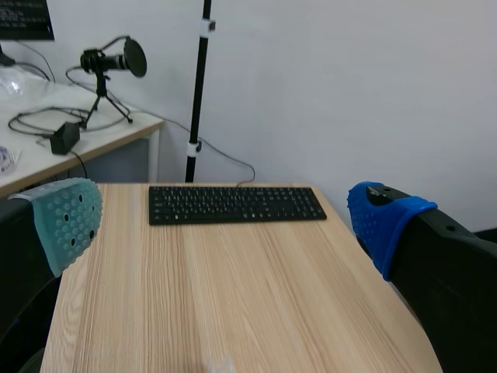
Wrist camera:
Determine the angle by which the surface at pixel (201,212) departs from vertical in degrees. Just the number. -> 84
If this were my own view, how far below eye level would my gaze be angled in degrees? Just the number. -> 35
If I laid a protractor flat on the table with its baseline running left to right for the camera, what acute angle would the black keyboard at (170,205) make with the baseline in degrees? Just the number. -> 14
